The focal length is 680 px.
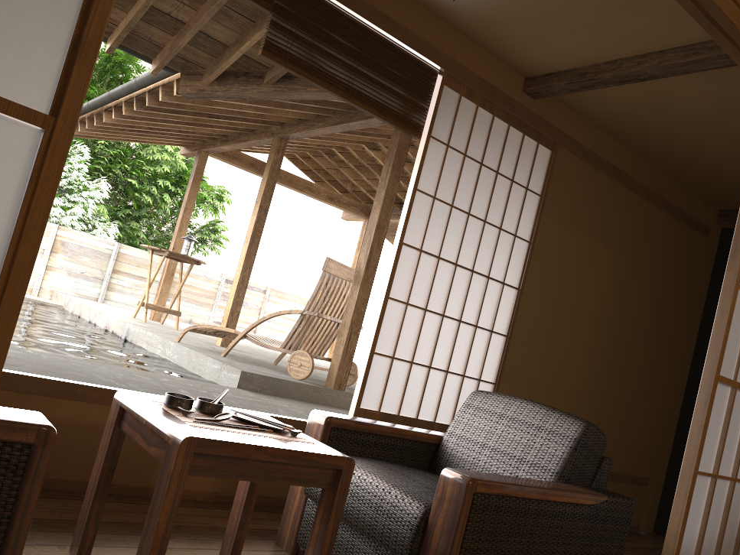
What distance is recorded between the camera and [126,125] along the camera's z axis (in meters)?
6.40

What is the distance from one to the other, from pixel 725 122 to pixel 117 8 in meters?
3.47

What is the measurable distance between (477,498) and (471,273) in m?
1.93

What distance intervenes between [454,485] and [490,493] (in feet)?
0.37

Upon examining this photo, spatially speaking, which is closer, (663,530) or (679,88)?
(679,88)

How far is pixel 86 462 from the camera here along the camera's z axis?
2.58m

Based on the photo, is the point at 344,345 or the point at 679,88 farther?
the point at 344,345

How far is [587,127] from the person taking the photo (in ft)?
13.8

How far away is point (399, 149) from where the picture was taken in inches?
183

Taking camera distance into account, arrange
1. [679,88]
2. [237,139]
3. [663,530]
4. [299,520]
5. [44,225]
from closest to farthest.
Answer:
1. [44,225]
2. [299,520]
3. [679,88]
4. [663,530]
5. [237,139]

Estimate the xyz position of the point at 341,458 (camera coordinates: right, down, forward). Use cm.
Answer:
(-8, 51, 190)

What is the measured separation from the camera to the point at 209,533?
2.49 m

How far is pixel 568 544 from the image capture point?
7.33 feet

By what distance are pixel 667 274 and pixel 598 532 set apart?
308cm

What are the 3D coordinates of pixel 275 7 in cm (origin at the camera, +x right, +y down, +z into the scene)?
(-41, -118, 298)

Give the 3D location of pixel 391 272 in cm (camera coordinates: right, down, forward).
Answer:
(11, -2, 340)

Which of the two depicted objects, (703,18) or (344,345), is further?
(344,345)

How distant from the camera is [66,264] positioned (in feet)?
26.9

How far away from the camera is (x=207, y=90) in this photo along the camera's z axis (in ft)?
14.4

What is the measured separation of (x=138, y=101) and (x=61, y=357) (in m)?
2.67

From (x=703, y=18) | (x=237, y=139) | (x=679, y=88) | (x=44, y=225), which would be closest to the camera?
(x=44, y=225)

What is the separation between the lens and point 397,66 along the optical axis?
340cm

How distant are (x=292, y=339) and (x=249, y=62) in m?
1.84
